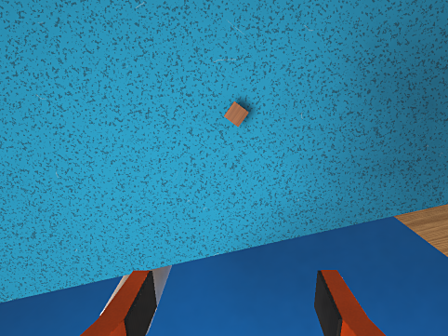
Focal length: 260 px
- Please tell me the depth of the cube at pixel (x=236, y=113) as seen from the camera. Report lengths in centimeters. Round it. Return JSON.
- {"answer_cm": 36}
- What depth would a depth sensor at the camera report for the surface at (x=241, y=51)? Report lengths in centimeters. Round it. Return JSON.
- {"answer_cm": 36}
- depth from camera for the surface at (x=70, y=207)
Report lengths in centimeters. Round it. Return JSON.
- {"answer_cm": 43}
